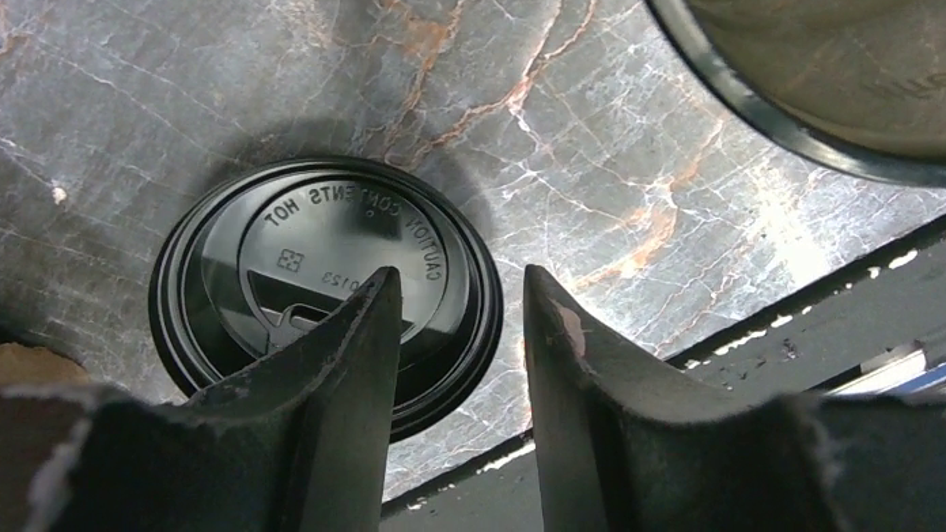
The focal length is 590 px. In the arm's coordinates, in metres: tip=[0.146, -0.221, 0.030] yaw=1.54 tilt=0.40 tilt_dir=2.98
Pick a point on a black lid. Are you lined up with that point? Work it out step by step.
Black lid: at (287, 236)
Where the gripper would land: (457, 252)
Gap right in the image ~ -0.045 m
Gap up in the image ~ 0.007 m
Image right, in the arm's axes = (cos(yaw), sin(yaw)) = (cos(1.54), sin(1.54)) = (0.031, 1.000)
Image up, in the arm's axes = (-sin(yaw), cos(yaw)) = (-1.000, 0.031)
Move = gap right * image right + gap up * image up = -0.045 * (0.031, 1.000) + 0.007 * (-1.000, 0.031) = (-0.008, -0.045) m
Goal = tip + move = (0.146, -0.221) + (-0.008, -0.045) = (0.138, -0.266) m
Length of the move = sqrt((-0.008)**2 + (-0.045)**2) = 0.046 m
Lined up (within 0.02 m)? 0.046 >= 0.02, so no
